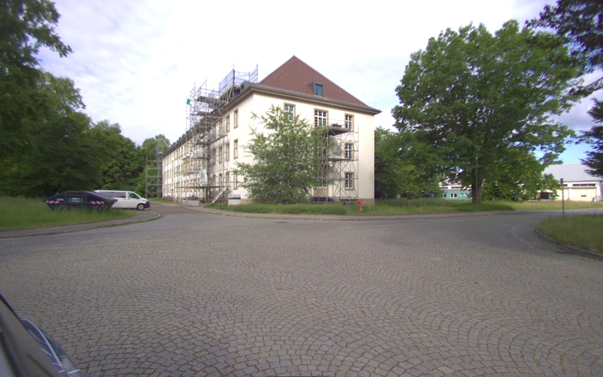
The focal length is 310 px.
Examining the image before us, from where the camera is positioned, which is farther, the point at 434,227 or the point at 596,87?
the point at 434,227

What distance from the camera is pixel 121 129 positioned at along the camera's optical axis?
58.0 m

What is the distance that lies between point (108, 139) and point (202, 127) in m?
23.8

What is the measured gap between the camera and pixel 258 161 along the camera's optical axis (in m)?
27.2

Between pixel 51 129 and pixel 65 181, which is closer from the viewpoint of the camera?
pixel 51 129

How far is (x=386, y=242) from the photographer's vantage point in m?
9.88

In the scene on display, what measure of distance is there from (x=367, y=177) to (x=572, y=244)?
99.4 feet

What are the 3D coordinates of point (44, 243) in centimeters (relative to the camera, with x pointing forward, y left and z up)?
(923, 742, -160)

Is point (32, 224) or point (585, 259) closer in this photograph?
point (585, 259)

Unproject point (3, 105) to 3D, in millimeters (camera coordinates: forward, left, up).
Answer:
(27293, 25511, 6958)

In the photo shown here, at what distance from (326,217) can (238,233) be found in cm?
1040

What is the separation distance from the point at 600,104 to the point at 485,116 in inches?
413

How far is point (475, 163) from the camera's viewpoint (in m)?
29.9

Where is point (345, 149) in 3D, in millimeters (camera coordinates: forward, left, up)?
(37947, -5890, 4486)

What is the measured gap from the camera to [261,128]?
3230 cm

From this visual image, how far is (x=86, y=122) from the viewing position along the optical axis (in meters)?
50.7

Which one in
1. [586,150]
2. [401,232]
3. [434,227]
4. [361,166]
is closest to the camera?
[401,232]

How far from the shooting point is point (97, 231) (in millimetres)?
12838

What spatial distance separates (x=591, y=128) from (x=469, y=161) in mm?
7851

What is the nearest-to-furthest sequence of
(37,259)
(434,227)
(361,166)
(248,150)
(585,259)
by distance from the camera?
(37,259), (585,259), (434,227), (248,150), (361,166)

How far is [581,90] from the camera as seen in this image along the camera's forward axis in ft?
28.0

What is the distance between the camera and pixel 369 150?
39.9 metres

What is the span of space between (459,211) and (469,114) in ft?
29.7
